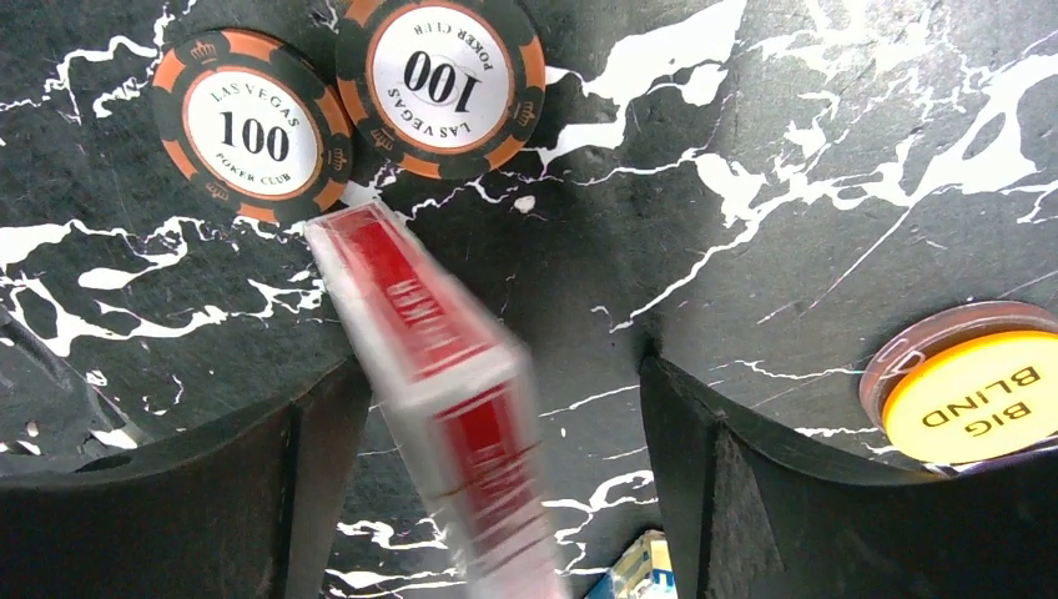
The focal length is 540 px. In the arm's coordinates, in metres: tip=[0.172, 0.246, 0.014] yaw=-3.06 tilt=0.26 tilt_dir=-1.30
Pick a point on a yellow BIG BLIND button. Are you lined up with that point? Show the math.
Yellow BIG BLIND button: at (971, 406)
Spot straight below the gripper: (502, 362)
Gap right in the image ≈ 0.125 m
Gap up in the image ≈ -0.002 m
Image right, in the arm's axes = (cos(yaw), sin(yaw)) = (cos(-3.06), sin(-3.06)) = (-0.997, -0.082)
Image up, in the arm's axes = (-sin(yaw), cos(yaw)) = (0.082, -0.997)
Move = gap right × image right + gap up × image up = 0.125 × (-0.997, -0.082) + (-0.002) × (0.082, -0.997) = (-0.125, -0.008) m
Goal = tip + move = (0.172, 0.246) + (-0.125, -0.008) = (0.047, 0.238) m
Distance to move = √((-0.125)² + (-0.008)²) = 0.125 m
Lined up (within 0.02 m)? 0.125 ≥ 0.02, so no
